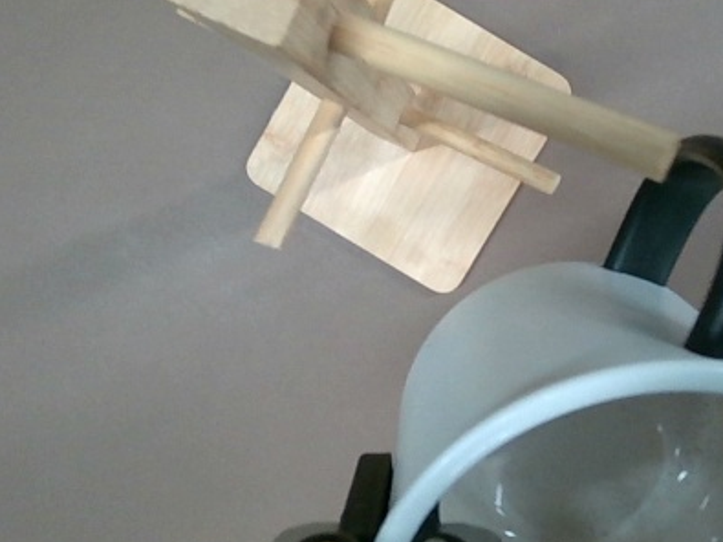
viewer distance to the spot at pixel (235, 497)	0.514 metres
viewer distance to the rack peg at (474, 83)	0.146 metres
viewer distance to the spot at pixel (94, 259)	0.513 metres
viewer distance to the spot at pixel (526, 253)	0.464 metres
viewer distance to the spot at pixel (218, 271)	0.499 metres
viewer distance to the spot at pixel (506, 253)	0.466 metres
